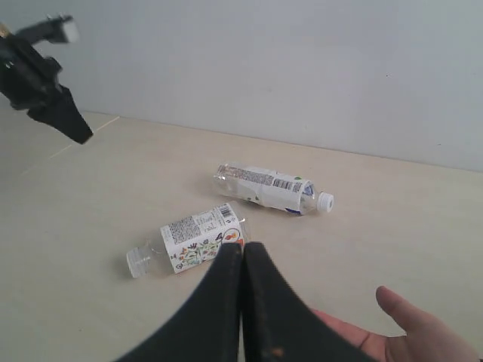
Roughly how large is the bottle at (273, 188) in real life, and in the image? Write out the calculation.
Real span ≈ 21.4 cm
Opposite edges: (215, 174), (333, 204)
Apparent span = sqrt((333 - 215)^2 + (204 - 174)^2) = 122 px
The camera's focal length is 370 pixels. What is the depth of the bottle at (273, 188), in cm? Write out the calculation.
Depth = focal length * real span / apparent span = 370 * 21.4 / 122 = 64.9 cm
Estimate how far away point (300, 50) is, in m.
0.681
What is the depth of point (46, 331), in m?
0.510
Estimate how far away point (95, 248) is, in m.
0.635
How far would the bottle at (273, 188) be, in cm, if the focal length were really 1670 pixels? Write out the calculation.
Depth = focal length * real span / apparent span = 1670 * 21.4 / 122 = 292.9 cm
